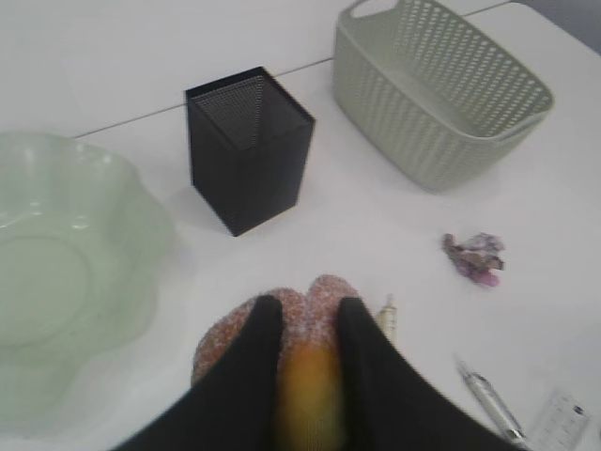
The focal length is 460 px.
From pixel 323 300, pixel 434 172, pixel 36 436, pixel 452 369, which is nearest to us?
pixel 323 300

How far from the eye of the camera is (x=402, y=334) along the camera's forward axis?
14.75 inches

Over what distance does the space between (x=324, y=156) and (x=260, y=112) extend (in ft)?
0.333

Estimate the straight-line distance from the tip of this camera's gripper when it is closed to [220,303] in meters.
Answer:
0.256

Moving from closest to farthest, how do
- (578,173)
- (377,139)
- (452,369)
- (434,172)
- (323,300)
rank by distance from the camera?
1. (323,300)
2. (452,369)
3. (434,172)
4. (377,139)
5. (578,173)

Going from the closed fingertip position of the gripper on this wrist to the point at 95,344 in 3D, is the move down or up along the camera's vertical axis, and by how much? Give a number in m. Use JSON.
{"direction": "down", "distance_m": 0.063}

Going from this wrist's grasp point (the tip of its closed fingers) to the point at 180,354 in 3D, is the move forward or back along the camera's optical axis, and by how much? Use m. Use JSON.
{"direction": "forward", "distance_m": 0.216}

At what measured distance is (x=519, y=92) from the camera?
1.547 ft

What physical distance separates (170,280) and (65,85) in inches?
9.74

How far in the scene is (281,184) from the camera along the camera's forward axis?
1.259 feet

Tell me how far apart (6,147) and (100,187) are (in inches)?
2.96

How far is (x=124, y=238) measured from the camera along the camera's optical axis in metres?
0.362

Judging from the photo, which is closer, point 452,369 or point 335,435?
point 335,435

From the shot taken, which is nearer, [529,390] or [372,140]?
[529,390]

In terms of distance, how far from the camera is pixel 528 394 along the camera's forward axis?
1.192ft

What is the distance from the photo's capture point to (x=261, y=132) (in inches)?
16.14

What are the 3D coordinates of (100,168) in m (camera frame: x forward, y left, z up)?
(0.362, 0.156, 0.032)

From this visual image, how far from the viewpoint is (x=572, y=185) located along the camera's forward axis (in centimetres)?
51.4

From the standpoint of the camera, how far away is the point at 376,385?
7.8 centimetres

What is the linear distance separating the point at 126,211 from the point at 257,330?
28.9cm

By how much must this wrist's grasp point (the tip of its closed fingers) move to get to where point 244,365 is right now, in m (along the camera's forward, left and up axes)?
(-0.035, 0.013, 0.003)

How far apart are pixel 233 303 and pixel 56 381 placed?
0.423 feet

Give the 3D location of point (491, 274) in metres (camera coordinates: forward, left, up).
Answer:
(0.404, -0.165, -0.056)

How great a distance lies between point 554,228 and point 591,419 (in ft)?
0.605

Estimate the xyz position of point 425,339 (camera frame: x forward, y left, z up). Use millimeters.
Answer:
(375, -101, -105)

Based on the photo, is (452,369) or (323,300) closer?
(323,300)

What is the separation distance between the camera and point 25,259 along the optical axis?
0.356m
